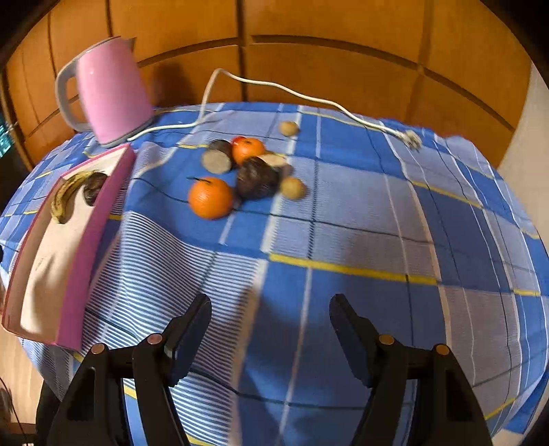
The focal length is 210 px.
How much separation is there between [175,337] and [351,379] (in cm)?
11.2

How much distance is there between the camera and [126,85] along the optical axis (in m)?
0.24

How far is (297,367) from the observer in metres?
0.12

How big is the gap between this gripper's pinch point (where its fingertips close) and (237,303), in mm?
30

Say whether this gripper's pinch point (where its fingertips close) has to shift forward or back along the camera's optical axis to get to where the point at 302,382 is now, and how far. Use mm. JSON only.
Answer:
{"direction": "back", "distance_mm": 19}

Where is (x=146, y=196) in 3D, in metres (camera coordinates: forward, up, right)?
(0.181, 0.043, -0.123)

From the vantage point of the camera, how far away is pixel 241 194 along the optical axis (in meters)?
0.20

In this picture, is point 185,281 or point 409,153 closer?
point 185,281

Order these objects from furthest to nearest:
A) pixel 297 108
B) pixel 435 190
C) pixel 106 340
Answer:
pixel 297 108 → pixel 435 190 → pixel 106 340

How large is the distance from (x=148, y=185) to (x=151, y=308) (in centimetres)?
14.0

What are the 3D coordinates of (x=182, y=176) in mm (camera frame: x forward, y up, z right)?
(233, 77, -106)

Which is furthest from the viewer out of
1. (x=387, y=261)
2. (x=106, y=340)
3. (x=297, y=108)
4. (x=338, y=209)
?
(x=297, y=108)

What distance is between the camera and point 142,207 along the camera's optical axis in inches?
6.65

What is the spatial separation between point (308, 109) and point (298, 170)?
20.4 centimetres

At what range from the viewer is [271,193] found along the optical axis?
0.22 meters

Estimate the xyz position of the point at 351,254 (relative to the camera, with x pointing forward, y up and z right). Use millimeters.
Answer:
(171, -13, 70)

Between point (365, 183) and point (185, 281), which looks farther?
point (365, 183)

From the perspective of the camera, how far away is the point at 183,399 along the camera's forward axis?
0.08m

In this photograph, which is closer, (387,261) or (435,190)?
(387,261)

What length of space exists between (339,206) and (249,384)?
0.18 m

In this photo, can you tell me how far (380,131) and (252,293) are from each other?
36.8 centimetres

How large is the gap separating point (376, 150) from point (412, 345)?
0.903ft

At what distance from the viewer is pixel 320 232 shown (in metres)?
0.19

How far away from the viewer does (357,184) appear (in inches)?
8.91

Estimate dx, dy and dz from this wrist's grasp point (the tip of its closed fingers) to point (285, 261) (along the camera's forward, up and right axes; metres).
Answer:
(0.038, 0.019, 0.011)

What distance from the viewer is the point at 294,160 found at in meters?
0.25

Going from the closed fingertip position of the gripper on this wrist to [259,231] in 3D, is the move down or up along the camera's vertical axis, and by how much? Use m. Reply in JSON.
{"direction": "up", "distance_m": 0.043}
